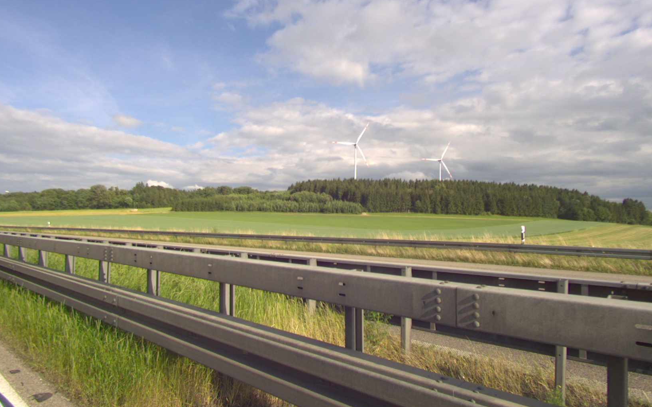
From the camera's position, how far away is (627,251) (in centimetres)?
1256

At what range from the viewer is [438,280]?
419 inches

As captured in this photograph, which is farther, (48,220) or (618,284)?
(48,220)

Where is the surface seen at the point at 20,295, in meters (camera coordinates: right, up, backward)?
(-4.69, -1.36, -5.98)

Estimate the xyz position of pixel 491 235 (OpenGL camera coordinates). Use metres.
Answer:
(6.51, -1.22, -15.82)

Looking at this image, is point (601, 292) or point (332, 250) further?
point (332, 250)

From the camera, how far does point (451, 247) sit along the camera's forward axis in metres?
16.1

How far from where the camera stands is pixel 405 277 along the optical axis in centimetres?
1111

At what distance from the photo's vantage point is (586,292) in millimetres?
8674

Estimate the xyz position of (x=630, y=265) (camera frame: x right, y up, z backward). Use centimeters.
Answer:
(932, -186, -1238)

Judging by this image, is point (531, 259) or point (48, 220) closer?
point (531, 259)

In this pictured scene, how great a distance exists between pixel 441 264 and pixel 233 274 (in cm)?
743

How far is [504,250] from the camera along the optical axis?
14.8 m

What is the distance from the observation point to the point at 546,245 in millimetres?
15103

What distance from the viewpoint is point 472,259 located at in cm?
1521

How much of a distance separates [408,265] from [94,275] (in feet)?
33.6

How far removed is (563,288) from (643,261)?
18.4 feet

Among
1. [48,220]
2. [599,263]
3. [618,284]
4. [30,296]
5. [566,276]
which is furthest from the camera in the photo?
[48,220]

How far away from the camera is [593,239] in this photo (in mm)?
13514

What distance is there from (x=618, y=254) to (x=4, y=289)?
51.9 feet

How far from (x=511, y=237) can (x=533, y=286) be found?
6907mm

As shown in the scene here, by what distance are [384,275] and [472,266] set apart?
375 centimetres

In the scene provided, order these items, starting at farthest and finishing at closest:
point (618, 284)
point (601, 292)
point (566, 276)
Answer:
point (566, 276) > point (618, 284) > point (601, 292)
